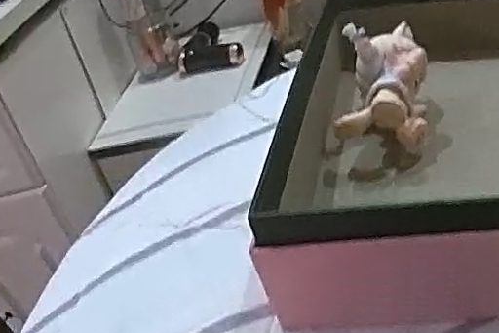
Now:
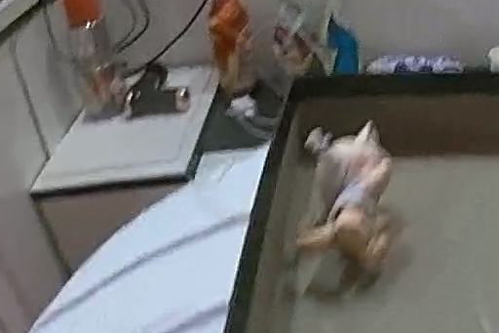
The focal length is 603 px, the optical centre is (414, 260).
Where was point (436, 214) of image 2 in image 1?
[475, 106]
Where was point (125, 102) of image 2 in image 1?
[178, 60]
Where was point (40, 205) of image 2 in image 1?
[98, 162]
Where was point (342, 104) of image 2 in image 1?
[378, 10]
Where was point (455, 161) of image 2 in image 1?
[494, 61]
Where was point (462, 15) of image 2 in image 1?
out of view
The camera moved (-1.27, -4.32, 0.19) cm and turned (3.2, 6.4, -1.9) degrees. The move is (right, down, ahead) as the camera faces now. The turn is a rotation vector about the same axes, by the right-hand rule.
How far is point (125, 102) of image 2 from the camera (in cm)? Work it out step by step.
In image 1: (178, 60)
Lens distortion: too large to triangulate
Depth ≈ 99.4 cm
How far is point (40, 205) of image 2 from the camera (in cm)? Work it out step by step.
In image 1: (98, 162)
Lens distortion: too large to triangulate
Depth ≈ 88.3 cm
